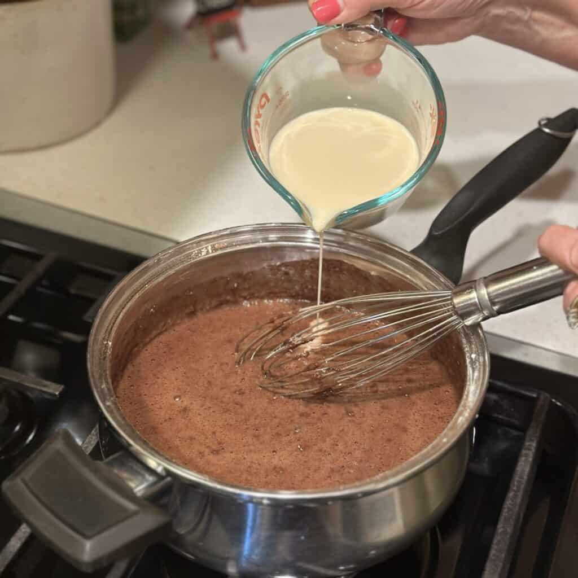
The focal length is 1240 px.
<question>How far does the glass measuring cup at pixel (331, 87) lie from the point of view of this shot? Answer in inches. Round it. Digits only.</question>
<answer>26</answer>
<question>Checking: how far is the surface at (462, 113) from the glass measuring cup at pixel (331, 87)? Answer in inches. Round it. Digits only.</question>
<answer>8</answer>
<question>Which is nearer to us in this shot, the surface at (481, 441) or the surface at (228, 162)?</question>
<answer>surface at (481, 441)</answer>
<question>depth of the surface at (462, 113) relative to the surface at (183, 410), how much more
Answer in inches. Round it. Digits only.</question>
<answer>9</answer>
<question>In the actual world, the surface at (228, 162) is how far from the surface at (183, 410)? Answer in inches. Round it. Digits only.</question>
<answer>9</answer>
